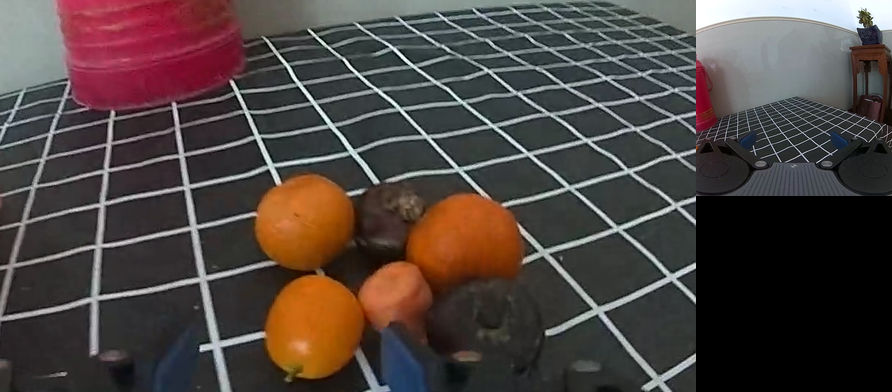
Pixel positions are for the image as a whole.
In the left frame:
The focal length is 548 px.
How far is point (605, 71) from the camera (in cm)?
38.3
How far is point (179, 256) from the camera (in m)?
0.232
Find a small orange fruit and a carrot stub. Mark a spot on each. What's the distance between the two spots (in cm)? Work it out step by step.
Small orange fruit: pixel (313, 328), depth ≈ 15.8 cm
Carrot stub: pixel (396, 296), depth ≈ 16.8 cm
Offset across the image ≈ 2.7 cm
Depth offset = 16.8 − 15.8 = 1.0 cm
Straight-line distance = √(offset across the image² + depth offset²) = √(2.7² + 1.0²) = 2.9 cm
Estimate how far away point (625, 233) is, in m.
0.215
